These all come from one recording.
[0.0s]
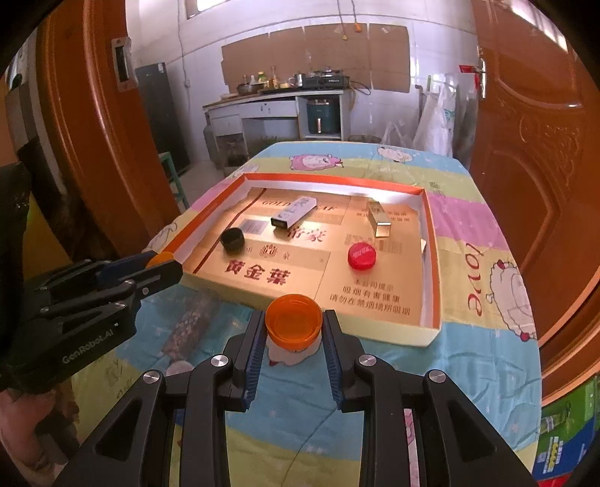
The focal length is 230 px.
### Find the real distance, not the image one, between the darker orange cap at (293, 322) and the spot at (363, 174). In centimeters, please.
36.1 centimeters

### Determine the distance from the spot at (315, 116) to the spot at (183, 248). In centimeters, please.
166.1 centimeters

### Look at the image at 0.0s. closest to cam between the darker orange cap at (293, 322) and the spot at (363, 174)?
the darker orange cap at (293, 322)

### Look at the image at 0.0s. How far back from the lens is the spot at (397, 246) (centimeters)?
24.5 centimeters

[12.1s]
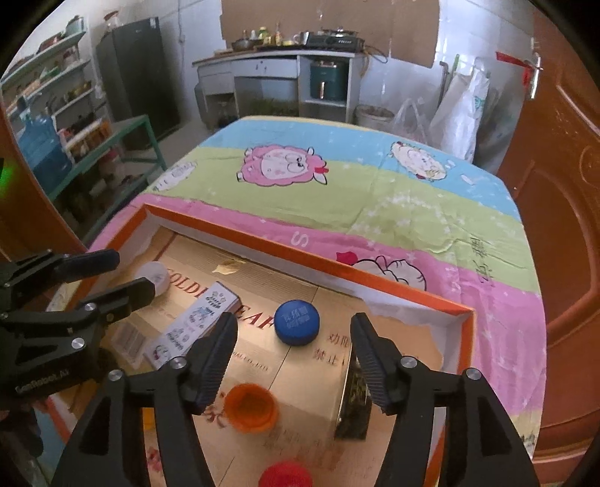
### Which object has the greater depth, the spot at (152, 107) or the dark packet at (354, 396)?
the spot at (152, 107)

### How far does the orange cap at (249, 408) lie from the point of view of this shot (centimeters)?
11.0 centimeters

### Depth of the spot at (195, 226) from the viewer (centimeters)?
18.0 centimeters

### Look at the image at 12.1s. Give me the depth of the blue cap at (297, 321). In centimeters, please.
13.8 centimeters

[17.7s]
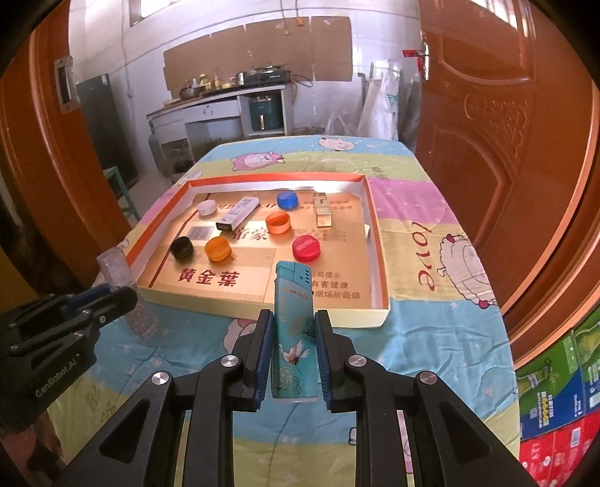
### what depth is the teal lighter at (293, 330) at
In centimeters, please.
11.6 centimeters

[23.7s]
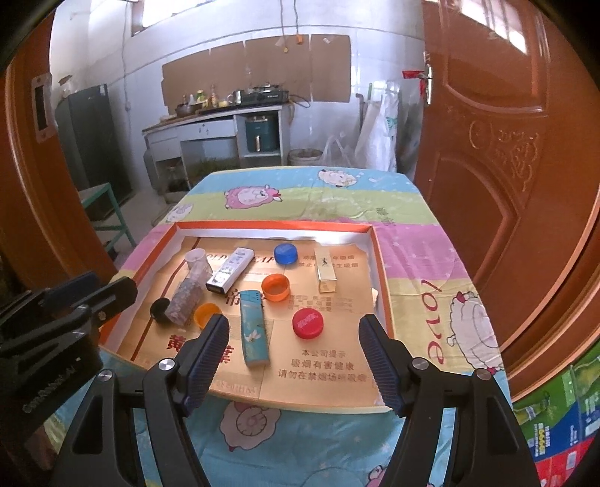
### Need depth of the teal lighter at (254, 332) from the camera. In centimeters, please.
20.5 centimeters

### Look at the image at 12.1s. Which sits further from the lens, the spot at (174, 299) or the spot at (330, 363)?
the spot at (174, 299)

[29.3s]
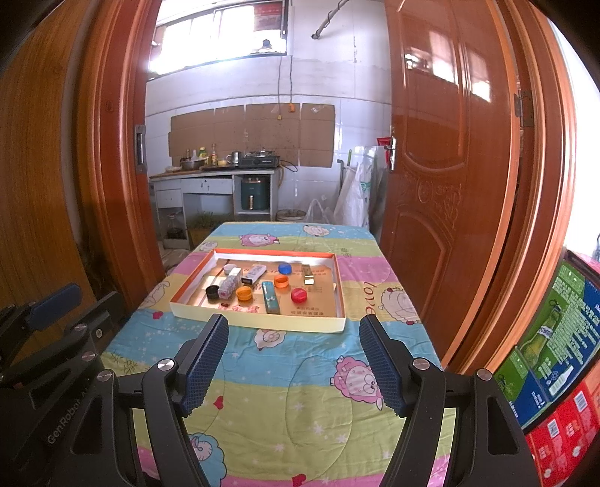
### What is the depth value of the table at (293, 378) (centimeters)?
27.2 centimeters

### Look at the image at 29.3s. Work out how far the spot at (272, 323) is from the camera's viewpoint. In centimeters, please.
34.8 centimeters

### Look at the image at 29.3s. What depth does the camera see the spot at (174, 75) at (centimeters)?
173.8 centimeters

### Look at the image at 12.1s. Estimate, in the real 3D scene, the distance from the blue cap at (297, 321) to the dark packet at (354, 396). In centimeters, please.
5.8 centimeters

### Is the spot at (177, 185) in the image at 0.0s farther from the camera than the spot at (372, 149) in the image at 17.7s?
yes

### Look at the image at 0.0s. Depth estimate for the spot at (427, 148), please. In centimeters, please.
112.3 centimeters

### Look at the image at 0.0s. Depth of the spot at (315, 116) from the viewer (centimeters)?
152.7 centimeters

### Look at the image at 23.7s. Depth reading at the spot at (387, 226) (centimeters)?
35.2 centimeters

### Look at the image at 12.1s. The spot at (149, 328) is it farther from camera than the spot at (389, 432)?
yes

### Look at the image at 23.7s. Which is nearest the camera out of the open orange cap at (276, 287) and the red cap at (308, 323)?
the red cap

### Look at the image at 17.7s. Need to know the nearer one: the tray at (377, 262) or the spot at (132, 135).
the tray at (377, 262)

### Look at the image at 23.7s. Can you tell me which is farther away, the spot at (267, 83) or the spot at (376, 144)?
the spot at (267, 83)

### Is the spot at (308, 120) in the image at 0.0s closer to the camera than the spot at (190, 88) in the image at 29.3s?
yes

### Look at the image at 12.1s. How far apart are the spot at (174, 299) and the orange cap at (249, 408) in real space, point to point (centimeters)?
10.1 centimeters

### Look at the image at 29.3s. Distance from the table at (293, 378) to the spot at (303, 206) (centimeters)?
212.6 centimeters

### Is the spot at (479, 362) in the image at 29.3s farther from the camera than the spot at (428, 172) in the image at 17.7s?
no

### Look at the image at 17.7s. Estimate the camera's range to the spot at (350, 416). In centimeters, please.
13.9 centimeters

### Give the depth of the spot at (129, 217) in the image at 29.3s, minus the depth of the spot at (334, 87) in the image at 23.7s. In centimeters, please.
-119.4 centimeters

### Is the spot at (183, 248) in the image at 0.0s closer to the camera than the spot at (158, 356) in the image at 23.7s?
no

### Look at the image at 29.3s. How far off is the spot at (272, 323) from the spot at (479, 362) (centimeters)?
63.0 centimeters

